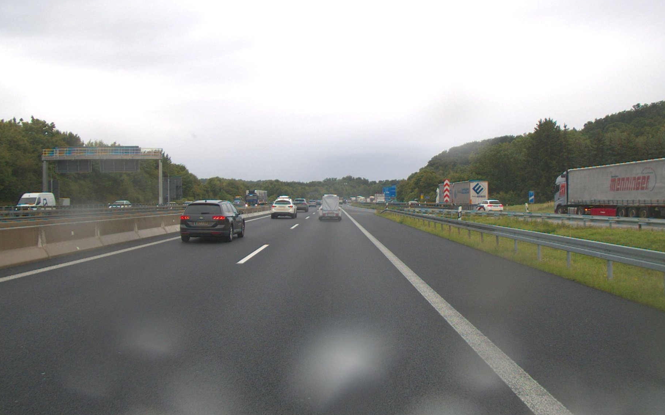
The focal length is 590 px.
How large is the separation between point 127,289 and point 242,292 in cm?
199

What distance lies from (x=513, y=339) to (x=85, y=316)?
539cm

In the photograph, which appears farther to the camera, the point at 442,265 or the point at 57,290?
the point at 442,265

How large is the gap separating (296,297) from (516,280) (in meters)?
4.98

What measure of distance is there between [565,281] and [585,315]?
3633mm

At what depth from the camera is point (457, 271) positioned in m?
13.1

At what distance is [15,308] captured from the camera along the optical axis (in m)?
8.32

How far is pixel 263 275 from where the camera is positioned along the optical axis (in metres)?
12.1

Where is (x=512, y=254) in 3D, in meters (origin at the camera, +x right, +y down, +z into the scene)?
(5.08, 1.28, 16.71)

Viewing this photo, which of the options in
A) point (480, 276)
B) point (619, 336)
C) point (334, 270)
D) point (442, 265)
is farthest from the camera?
point (442, 265)

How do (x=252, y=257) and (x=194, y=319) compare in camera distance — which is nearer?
(x=194, y=319)

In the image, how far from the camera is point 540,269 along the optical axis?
13582mm

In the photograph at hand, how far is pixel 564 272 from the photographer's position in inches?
509

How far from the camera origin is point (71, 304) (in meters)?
8.67

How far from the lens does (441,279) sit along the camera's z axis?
11660mm

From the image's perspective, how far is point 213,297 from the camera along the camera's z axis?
9.29 meters

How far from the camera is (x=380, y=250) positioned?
18383mm

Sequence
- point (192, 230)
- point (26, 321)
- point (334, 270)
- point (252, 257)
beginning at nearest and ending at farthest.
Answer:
point (26, 321), point (334, 270), point (252, 257), point (192, 230)

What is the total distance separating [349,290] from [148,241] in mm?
13571

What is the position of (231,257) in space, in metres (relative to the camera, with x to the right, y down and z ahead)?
(-2.68, 1.27, 15.82)

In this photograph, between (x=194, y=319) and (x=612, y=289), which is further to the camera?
(x=612, y=289)

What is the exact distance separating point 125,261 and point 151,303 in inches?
241

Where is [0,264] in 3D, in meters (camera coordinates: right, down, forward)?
(-7.04, 1.14, 12.66)
